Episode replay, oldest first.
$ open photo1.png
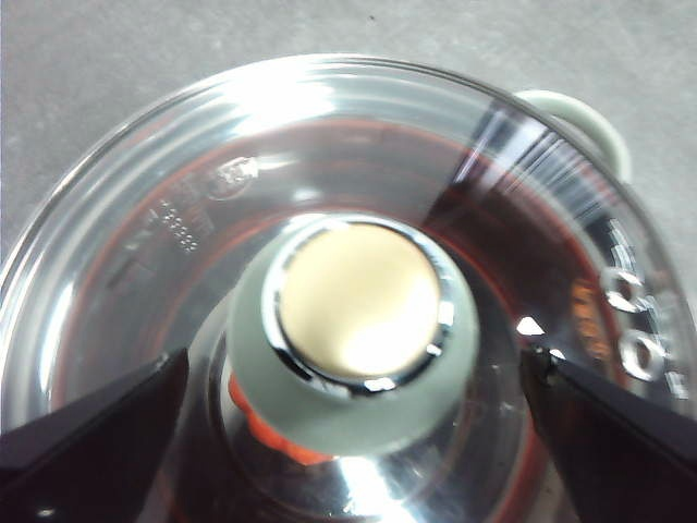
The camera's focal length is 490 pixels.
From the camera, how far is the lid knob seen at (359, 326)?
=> 4.7 inches
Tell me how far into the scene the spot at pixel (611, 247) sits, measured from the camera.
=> 7.9 inches
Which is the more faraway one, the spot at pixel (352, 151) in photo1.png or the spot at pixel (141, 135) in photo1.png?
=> the spot at pixel (352, 151) in photo1.png
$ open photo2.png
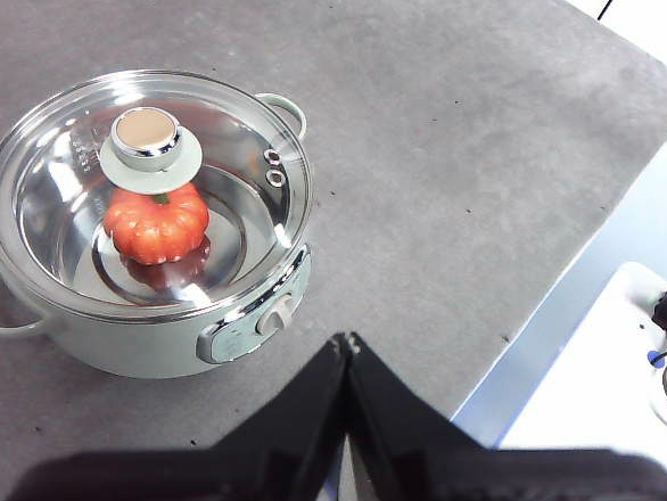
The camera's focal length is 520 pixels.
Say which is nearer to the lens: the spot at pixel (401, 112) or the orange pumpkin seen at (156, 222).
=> the orange pumpkin seen at (156, 222)
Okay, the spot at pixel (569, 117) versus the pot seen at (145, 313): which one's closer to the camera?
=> the pot seen at (145, 313)
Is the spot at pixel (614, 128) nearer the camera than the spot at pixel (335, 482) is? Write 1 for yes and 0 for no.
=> 0
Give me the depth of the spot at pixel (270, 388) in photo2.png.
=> 18.8 inches
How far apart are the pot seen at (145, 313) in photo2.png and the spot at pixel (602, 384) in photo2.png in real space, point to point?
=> 17.4 inches
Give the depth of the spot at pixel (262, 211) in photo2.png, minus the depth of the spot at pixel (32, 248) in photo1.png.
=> 13.2 inches
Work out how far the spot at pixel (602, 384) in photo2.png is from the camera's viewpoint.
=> 20.5 inches
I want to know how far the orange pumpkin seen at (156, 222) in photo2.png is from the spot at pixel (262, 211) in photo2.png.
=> 5.1 inches
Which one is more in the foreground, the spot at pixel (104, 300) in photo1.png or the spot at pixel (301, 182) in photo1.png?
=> the spot at pixel (104, 300) in photo1.png
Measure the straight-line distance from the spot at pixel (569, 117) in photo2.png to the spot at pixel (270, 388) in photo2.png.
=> 22.1 inches
